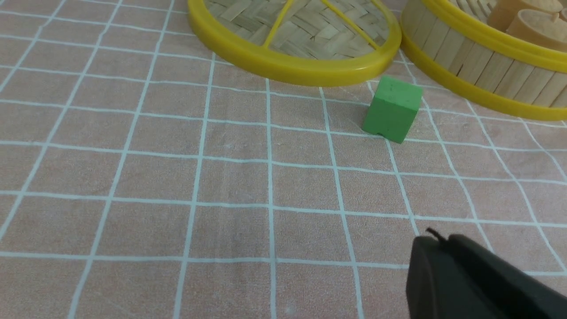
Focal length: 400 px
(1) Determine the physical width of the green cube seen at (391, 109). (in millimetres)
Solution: 35 millimetres
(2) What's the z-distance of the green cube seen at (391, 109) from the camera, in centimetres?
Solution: 30.4 centimetres
